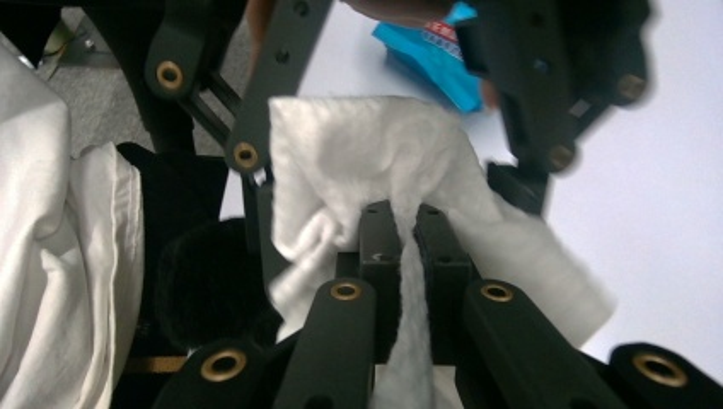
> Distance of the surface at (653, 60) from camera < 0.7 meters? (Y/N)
Y.
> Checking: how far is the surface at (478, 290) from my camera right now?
0.072 meters.
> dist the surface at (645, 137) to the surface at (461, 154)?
They're about 0.294 meters apart.
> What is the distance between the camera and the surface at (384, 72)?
0.325 meters.
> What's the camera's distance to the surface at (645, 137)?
Estimated at 0.312 meters.
